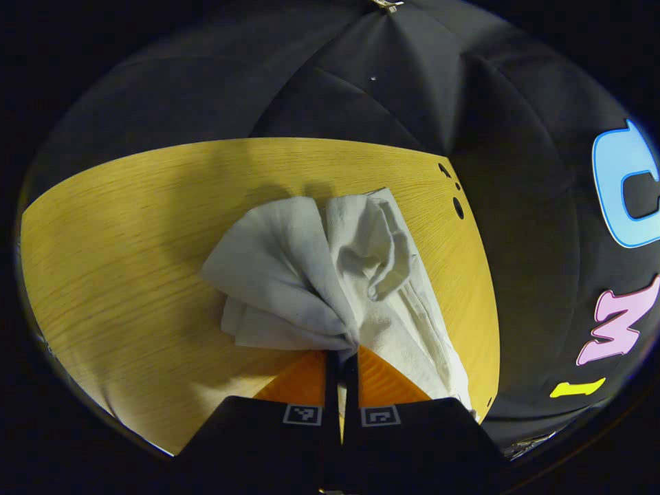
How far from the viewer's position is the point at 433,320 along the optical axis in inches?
8.68

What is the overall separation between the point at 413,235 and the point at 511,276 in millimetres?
407

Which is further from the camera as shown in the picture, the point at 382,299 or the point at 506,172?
the point at 506,172

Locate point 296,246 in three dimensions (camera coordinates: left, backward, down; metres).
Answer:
(0.021, -0.138, -0.001)

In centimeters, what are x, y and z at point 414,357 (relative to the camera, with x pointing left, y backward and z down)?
(-8.3, -18.3, 12.5)

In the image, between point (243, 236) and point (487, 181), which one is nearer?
point (243, 236)

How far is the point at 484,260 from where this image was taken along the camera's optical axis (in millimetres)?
444

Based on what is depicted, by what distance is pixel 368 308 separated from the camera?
17.3 cm

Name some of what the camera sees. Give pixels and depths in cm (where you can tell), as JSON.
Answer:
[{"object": "table", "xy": [111, 262]}, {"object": "white trousers", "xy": [331, 275], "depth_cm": 14.1}]

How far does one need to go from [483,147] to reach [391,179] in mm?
322

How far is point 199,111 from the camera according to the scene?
315 mm

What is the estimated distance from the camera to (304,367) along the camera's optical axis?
0.104 m

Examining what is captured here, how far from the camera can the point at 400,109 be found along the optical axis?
1.300ft

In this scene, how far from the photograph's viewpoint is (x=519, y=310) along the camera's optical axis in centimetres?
40.5

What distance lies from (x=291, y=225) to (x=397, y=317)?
5.31 inches

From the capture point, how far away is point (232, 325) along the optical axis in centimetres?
11.8

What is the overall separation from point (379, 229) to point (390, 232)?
0.092 feet

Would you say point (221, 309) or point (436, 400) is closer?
point (436, 400)
